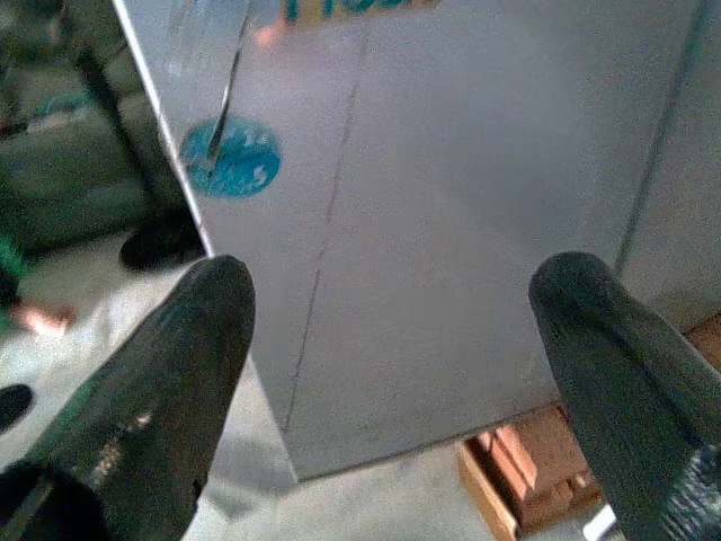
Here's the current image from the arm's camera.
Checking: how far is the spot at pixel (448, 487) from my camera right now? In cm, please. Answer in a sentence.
The camera sees the spot at pixel (448, 487) at a depth of 81.8 cm.
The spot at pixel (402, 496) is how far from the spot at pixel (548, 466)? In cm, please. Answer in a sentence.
Between the spot at pixel (548, 466) and the spot at pixel (402, 496), the distance is 28.4 cm.
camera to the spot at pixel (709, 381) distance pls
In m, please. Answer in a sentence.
The range from the camera to the spot at pixel (709, 381) is 0.064 m.
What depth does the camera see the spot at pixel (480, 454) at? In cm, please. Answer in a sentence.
Along the camera's viewing axis, the spot at pixel (480, 454) is 80.0 cm out.
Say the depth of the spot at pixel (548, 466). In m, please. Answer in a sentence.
The camera sees the spot at pixel (548, 466) at a depth of 0.652 m.
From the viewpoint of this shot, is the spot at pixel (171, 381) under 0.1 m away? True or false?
true
